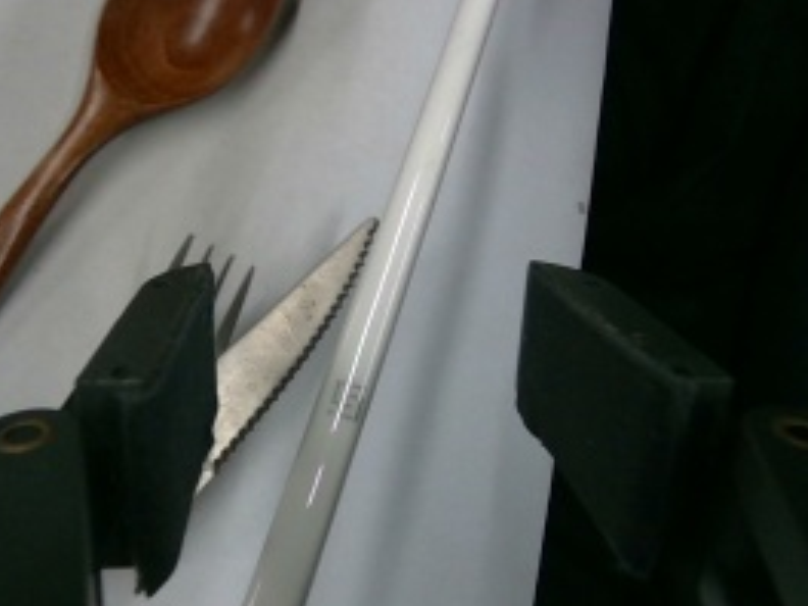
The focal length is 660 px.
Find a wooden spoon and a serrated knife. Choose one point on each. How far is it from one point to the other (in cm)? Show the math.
Wooden spoon: pixel (127, 84), depth ≈ 16.9 cm
Serrated knife: pixel (286, 344), depth ≈ 15.6 cm
Difference across the image ≈ 7.7 cm
Depth difference = 16.9 - 15.6 = 1.3 cm
Straight-line distance = √(difference across the image² + depth difference²) = √(7.7² + 1.3²) = 7.8 cm
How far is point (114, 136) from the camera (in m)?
0.173
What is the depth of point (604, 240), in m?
0.231
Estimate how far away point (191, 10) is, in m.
0.168
